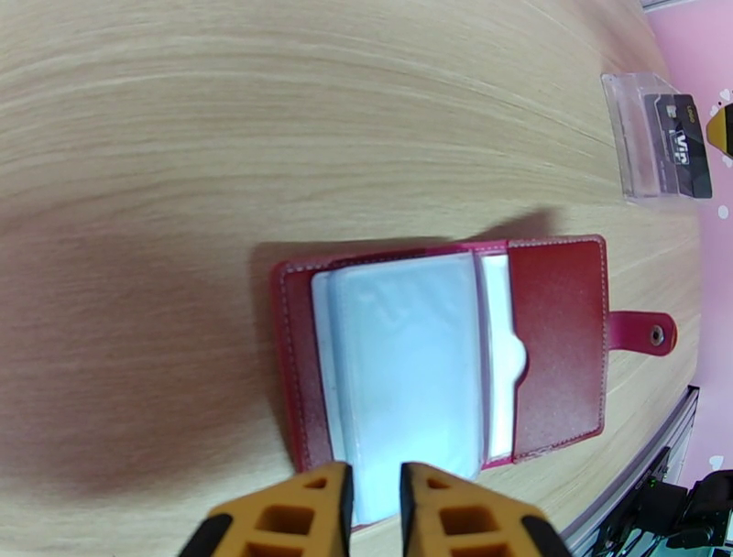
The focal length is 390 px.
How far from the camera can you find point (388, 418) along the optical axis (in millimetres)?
126

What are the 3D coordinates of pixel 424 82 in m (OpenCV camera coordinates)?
(0.022, -0.084, 0.142)

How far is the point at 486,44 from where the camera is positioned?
0.162 m

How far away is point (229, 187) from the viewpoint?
4.28 inches

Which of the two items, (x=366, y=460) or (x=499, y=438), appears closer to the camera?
(x=366, y=460)

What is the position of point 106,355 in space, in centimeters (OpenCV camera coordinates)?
(-7.8, 2.0, 9.1)

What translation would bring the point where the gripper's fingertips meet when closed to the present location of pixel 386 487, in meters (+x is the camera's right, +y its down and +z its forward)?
(0.003, 0.025, 0.036)

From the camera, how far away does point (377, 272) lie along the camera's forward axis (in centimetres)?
12.1

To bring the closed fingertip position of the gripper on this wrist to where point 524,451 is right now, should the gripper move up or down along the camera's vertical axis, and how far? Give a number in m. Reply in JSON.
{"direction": "down", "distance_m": 0.030}

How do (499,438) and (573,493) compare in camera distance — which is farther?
(573,493)

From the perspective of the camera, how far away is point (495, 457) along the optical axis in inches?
6.21

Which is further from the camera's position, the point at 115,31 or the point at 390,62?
the point at 390,62

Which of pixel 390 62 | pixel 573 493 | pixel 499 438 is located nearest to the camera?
pixel 390 62

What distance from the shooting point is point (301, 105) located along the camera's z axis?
0.118m

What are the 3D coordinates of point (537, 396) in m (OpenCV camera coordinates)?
(0.075, 0.050, 0.157)

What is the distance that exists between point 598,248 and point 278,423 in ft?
0.518

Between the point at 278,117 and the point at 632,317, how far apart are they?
7.18 inches

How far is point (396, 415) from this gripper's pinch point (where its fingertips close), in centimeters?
3.8

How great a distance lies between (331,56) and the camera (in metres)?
0.122

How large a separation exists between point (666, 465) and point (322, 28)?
1.894 ft

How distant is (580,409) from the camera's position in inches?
6.35

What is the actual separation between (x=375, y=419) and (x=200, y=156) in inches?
3.97

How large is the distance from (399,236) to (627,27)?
1.489 ft

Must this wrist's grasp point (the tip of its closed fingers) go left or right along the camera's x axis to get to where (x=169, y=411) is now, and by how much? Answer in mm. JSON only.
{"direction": "left", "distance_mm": 64}

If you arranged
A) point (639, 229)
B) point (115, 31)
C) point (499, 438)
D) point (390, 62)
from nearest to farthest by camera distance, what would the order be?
point (115, 31)
point (390, 62)
point (499, 438)
point (639, 229)

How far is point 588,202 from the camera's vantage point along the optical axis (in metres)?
0.206

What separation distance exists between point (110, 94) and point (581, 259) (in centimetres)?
19.8
